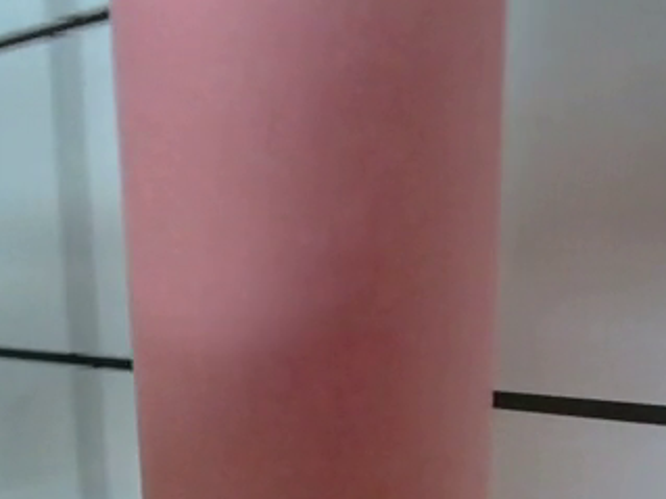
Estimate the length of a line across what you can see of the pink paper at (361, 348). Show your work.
True span ≈ 2.5 cm
Endpoints: (134, 348), (491, 348)
Apparent span = 491 − 134 = 357 px
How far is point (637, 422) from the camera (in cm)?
16.2
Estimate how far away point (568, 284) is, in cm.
16.6
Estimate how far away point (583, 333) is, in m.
0.166
